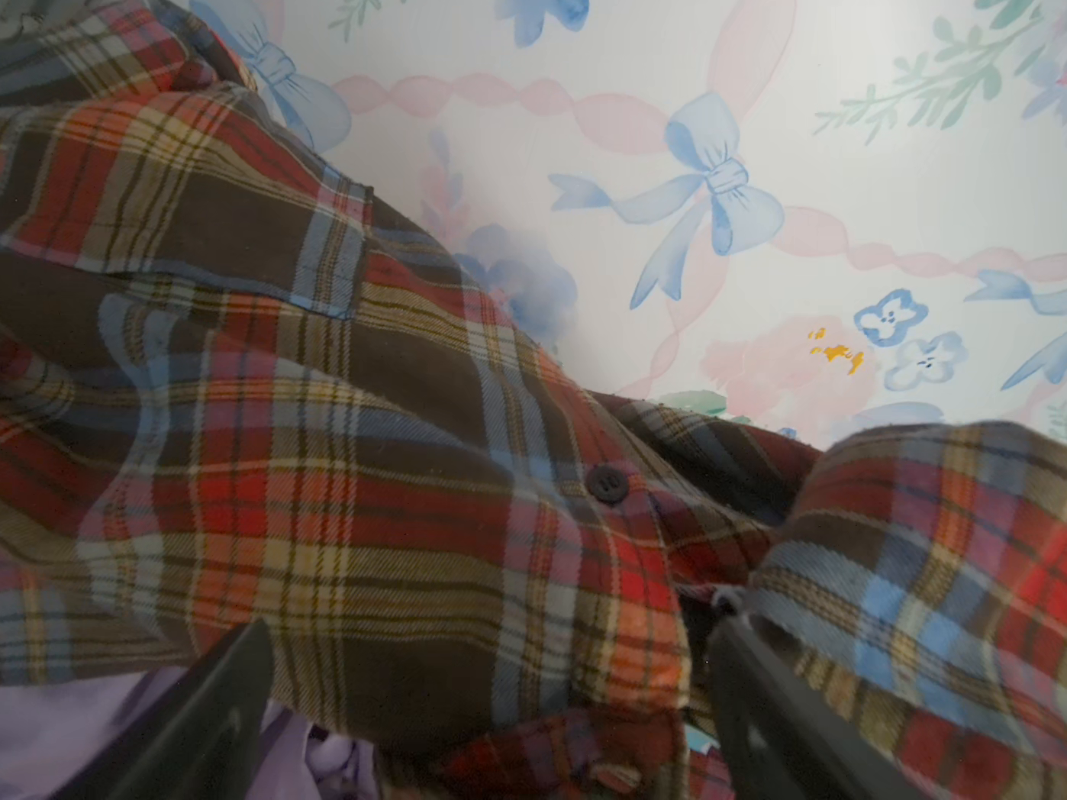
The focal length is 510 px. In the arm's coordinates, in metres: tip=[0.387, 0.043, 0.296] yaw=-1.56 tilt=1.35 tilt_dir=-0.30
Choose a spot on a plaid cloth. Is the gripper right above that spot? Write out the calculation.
Plaid cloth: at (207, 407)
Going straight down, the gripper lands at: (44, 747)
Gap right in the image ~ -0.038 m, after correcting for the viewing angle (in raw pixels, the point is right of the landing spot)
Gap up in the image ~ 0.057 m
Image right, in the arm's axes = (cos(yaw), sin(yaw)) = (cos(-1.56), sin(-1.56)) = (0.011, -1.000)
Image up, in the arm's axes = (-sin(yaw), cos(yaw)) = (1.000, 0.011)
Move = gap right * image right + gap up * image up = -0.038 * (0.011, -1.000) + 0.057 * (1.000, 0.011) = (0.057, 0.039) m
New position = tip + move = (0.387, 0.043) + (0.057, 0.039) = (0.444, 0.082) m
Length of the move = sqrt(0.057**2 + 0.039**2) = 0.069 m
Lined up (within 0.02 m)? 0.069 >= 0.02, so no
